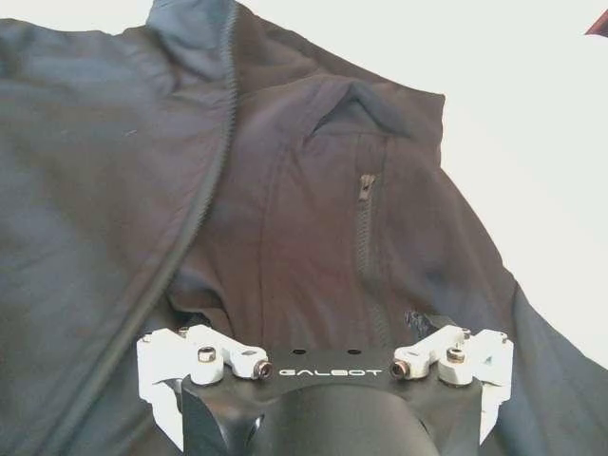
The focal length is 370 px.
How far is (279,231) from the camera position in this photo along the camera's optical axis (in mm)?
249

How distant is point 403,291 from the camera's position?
25.3cm

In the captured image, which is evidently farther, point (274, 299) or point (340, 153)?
point (340, 153)

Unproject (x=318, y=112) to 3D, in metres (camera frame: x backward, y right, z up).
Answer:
(-0.286, 0.015, 0.090)

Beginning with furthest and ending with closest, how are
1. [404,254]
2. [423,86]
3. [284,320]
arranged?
[423,86]
[404,254]
[284,320]

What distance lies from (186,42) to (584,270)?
0.435 meters

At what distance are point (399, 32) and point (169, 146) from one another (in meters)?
0.508

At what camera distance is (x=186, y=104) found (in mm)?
257

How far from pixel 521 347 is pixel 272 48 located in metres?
0.323

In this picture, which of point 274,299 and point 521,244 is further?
point 521,244

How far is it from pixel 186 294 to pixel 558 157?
566 mm

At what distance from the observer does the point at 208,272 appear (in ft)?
0.700

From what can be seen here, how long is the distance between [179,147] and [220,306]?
106 mm

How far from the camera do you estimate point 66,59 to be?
0.251m

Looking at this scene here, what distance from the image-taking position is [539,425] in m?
0.222

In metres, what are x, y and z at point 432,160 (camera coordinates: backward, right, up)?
(-0.307, 0.110, 0.058)

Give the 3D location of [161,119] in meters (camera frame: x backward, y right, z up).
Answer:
(-0.248, -0.093, 0.074)

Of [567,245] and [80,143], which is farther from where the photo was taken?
[567,245]

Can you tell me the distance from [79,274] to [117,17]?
0.907ft

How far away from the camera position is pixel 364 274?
0.252 meters

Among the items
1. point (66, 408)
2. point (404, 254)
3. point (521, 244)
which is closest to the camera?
point (66, 408)

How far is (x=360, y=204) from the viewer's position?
0.275 metres

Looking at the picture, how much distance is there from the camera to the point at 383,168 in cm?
29.0
